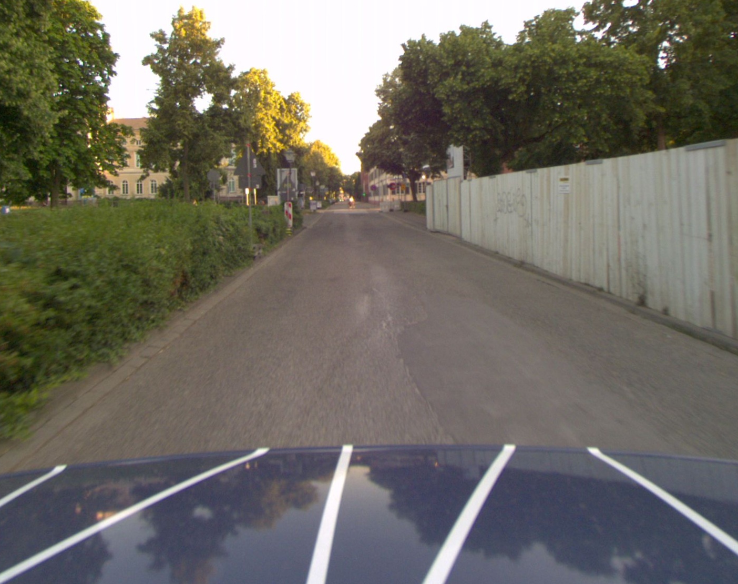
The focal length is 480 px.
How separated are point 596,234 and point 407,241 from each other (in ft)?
36.7

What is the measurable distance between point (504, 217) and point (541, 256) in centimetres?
223

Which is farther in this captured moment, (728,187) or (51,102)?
(51,102)

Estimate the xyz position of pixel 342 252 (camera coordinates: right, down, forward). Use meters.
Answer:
(-0.84, -1.24, 14.76)

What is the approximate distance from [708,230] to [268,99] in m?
66.6

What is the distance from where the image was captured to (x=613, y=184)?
686cm

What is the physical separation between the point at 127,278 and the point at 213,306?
10.3 feet

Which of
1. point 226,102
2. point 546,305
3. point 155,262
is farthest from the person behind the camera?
point 226,102

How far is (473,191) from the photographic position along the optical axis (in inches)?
565

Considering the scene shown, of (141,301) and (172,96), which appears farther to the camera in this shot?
(172,96)

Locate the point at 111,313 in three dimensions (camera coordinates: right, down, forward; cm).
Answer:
(-250, 20, 462)

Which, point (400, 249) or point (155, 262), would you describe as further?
point (400, 249)

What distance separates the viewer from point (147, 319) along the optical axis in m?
5.83

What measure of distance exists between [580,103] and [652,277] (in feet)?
43.6

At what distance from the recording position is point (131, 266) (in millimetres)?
4548

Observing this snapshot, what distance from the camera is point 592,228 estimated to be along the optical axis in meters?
7.68

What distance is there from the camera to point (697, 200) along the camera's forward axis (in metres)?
5.20

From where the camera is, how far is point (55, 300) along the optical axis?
155 inches

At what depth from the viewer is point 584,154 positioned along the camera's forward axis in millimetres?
34147

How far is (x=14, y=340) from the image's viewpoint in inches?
128

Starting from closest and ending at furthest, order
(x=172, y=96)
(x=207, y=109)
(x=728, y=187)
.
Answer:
1. (x=728, y=187)
2. (x=172, y=96)
3. (x=207, y=109)

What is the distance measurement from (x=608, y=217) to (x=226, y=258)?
23.4ft

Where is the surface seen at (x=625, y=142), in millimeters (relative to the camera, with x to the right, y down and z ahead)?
(13551, -7949, 25054)
